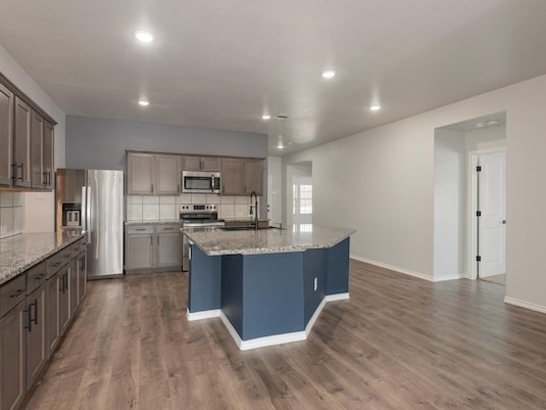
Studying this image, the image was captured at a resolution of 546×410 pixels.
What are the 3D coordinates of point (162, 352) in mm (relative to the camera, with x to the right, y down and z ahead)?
(-953, 1266, 2726)

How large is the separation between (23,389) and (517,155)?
533 cm

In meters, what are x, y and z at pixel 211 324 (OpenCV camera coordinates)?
(-0.65, 1.25, 3.34)

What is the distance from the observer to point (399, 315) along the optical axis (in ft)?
12.2

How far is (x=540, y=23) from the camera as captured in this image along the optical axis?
266 centimetres

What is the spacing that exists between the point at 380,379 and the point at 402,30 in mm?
2762

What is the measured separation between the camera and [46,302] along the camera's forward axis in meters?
2.26

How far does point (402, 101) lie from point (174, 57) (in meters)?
3.26

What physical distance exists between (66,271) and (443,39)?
397 cm

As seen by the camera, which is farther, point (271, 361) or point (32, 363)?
point (271, 361)

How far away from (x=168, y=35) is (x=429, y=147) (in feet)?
14.2

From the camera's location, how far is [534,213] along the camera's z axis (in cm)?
393

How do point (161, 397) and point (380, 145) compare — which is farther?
point (380, 145)

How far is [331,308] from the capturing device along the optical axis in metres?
3.94

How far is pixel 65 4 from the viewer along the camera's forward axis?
2.25 m

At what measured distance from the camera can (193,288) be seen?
349cm

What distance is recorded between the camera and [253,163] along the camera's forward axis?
6.38 metres

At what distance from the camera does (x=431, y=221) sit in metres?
5.26

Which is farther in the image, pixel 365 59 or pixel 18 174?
pixel 365 59

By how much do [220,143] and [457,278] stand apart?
16.0ft

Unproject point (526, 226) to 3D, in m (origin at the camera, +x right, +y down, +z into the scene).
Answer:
(3.07, 0.26, 4.01)

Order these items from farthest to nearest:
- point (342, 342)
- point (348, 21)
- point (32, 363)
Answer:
point (342, 342) > point (348, 21) > point (32, 363)

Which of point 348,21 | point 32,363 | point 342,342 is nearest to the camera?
point 32,363
